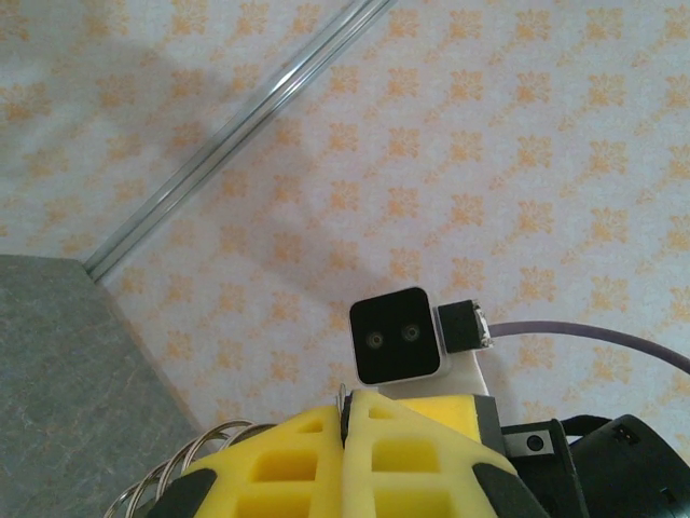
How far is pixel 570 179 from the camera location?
59.2 cm

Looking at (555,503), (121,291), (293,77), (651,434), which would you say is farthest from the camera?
(121,291)

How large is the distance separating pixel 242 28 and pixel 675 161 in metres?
0.602

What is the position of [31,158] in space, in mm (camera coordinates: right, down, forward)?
(-364, -120, 496)

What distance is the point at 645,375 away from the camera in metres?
0.558

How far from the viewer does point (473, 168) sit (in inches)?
24.50

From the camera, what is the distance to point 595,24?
59.7 centimetres

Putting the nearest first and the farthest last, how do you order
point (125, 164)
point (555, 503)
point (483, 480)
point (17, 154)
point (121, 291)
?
point (483, 480)
point (555, 503)
point (17, 154)
point (125, 164)
point (121, 291)

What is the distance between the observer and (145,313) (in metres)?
0.727

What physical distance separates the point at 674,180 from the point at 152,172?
746mm

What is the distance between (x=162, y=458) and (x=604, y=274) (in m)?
0.643

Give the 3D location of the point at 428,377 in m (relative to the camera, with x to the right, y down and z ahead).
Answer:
(0.040, 0.053, 0.191)

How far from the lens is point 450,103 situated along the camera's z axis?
635mm

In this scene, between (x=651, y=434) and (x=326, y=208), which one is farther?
(x=326, y=208)

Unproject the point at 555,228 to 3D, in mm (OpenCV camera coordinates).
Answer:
(303, -45, 593)

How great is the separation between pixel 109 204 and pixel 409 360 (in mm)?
612

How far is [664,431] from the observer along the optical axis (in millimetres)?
550

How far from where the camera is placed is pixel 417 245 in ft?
2.079

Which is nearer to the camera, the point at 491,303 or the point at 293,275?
the point at 491,303

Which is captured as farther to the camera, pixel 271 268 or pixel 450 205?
pixel 271 268

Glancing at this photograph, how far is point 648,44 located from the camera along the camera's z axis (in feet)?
1.902

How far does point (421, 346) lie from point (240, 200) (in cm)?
56.1

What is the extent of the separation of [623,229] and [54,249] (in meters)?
0.830
